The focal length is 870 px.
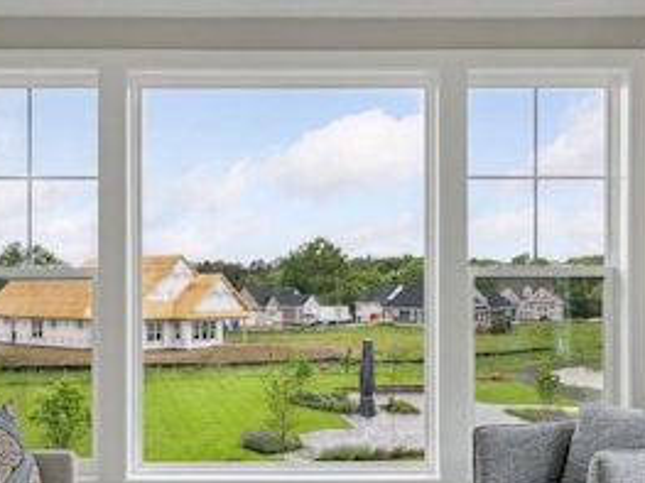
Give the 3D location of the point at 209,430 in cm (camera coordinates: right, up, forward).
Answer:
(-53, -89, 405)

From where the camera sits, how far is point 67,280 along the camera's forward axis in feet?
13.1

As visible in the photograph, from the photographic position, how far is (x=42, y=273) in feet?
13.0

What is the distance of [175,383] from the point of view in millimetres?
4053

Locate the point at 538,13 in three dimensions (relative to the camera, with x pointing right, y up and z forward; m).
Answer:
(0.96, 1.01, 4.01)

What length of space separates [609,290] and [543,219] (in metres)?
0.45

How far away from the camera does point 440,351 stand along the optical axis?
157 inches

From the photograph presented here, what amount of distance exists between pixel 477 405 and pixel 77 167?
216 cm

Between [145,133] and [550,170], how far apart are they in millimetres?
1899

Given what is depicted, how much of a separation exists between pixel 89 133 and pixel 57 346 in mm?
999

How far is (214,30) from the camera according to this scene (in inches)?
156

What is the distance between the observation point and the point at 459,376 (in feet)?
13.1

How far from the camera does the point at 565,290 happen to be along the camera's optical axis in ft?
13.5

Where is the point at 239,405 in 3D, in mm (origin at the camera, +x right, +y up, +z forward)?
(-397, -780, 4078)

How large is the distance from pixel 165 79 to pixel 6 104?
76cm

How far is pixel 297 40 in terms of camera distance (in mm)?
3994

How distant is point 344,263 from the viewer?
4135 millimetres

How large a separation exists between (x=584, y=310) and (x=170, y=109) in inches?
84.7
